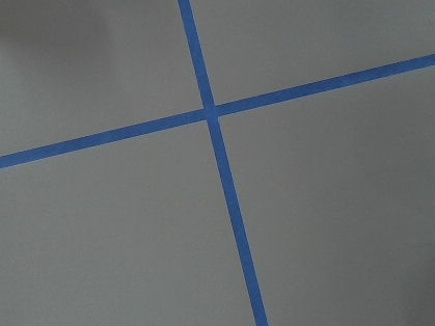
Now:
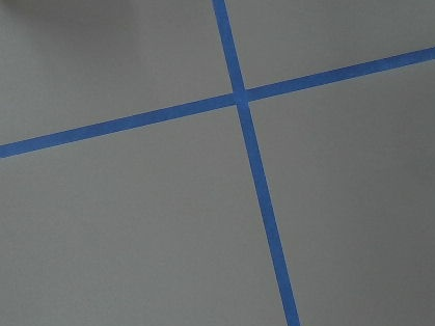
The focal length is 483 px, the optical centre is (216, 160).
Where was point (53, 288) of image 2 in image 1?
[34, 295]
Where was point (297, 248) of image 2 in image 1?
[265, 255]
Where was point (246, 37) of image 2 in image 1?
[215, 56]
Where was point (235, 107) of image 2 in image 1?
[205, 122]
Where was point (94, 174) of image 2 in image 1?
[73, 187]
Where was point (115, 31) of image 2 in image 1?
[92, 52]
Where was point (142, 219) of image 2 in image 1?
[118, 229]
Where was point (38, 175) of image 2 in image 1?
[19, 188]
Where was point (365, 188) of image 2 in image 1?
[329, 197]
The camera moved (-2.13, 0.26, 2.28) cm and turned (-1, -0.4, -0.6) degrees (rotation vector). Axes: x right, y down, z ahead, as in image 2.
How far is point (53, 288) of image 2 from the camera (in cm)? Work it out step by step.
In image 1: (34, 295)
Lens distortion: small
With the camera's turn undone = (34, 295) rotated by (1, 0.4, 0.6) degrees = (37, 284)
Shift in x = 37 − 53 = -16 px
Pixels from centre = 37 − 216 = -179 px
Depth = (focal length × move right − pixels from centre × move ahead) / shift = (483 × (-2.13) − (-179) × 2.28) / (-16) = (-1028.79 − (-408.12)) / (-16) = -620.67 / (-16) = 38.8 cm
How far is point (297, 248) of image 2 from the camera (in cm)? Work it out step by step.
In image 1: (265, 255)
Lens distortion: small
With the camera's turn undone = (265, 255) rotated by (1, 0.4, 0.6) degrees = (267, 247)
Shift in x = 267 − 297 = -30 px
Pixels from centre = 267 − 216 = 51 px
Depth = (focal length × move right − pixels from centre × move ahead) / shift = (483 × (-2.13) − 51 × 2.28) / (-30) = (-1028.79 − 116.28) / (-30) = -1145.07 / (-30) = 38.2 cm
